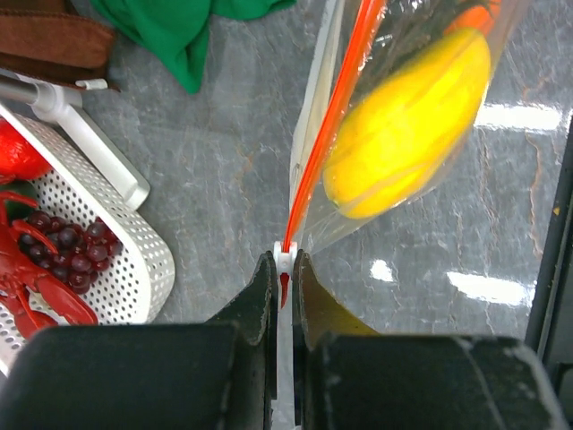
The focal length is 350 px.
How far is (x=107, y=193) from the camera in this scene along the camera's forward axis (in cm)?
40.0

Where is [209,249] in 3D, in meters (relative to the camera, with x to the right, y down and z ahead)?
(-0.096, 0.039, 0.411)

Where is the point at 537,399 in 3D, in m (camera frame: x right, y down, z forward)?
(0.021, 0.016, 0.030)

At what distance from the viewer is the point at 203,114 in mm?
401

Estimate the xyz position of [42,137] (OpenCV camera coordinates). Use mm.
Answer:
(-281, -89, 392)

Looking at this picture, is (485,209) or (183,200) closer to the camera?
(485,209)

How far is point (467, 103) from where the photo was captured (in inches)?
7.00

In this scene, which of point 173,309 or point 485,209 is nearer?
point 485,209

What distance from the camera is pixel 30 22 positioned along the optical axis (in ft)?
0.957

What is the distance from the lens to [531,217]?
0.315m

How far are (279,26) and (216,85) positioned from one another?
94 mm

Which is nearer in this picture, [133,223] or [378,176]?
[378,176]

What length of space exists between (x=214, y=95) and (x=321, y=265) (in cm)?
22.5

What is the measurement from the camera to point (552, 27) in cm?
30.1

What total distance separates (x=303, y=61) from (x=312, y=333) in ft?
1.145

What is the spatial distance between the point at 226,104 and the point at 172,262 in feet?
0.629

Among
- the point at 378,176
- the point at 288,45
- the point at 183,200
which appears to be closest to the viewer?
the point at 378,176

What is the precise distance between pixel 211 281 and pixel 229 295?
0.027 m

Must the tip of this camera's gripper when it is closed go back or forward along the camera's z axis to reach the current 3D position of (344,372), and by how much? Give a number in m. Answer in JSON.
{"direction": "back", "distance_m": 0.118}

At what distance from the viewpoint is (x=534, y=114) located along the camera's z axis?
12.16 inches

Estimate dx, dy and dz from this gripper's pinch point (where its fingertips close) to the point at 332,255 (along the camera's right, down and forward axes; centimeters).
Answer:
(4.5, 2.3, 22.0)

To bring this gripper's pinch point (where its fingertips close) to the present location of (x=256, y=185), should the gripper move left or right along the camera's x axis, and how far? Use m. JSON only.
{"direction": "left", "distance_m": 0.037}

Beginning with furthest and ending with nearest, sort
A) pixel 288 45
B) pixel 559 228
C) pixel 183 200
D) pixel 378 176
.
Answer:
pixel 183 200
pixel 288 45
pixel 559 228
pixel 378 176

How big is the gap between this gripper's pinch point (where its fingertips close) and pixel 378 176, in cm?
6.7

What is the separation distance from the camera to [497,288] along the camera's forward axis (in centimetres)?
32.7

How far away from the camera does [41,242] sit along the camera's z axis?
0.401 m

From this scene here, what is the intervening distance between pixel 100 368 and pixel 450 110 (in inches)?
7.30
